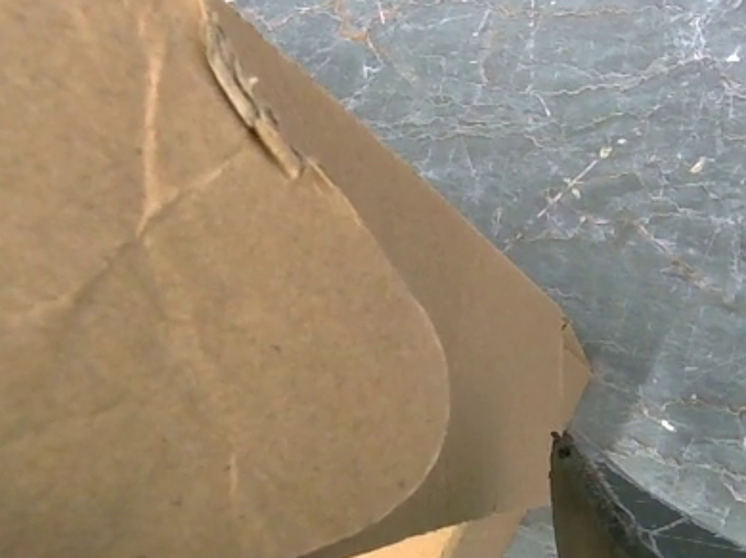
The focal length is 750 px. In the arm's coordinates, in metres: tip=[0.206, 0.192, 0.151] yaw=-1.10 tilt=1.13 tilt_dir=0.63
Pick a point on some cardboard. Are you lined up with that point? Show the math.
Cardboard: pixel (176, 343)
Spot straight below the gripper: (446, 447)
Gap right in the image ≈ 0.009 m (as if seen from straight overhead; perspective puts the point's pixel left of the landing spot)
Gap up in the image ≈ 0.000 m
Image right, in the arm's axes = (cos(yaw), sin(yaw)) = (cos(-1.10), sin(-1.10)) = (0.454, -0.891)
Image up, in the arm's axes = (-sin(yaw), cos(yaw)) = (0.891, 0.454)
Move = gap right × image right + gap up × image up = 0.009 × (0.454, -0.891) + 0.000 × (0.891, 0.454) = (0.004, -0.008) m
Target = tip + move = (0.206, 0.192) + (0.004, -0.008) = (0.210, 0.184) m
Distance to move = √(0.004² + (-0.008)²) = 0.009 m
Lined up (within 0.02 m)? 0.009 < 0.02, so yes
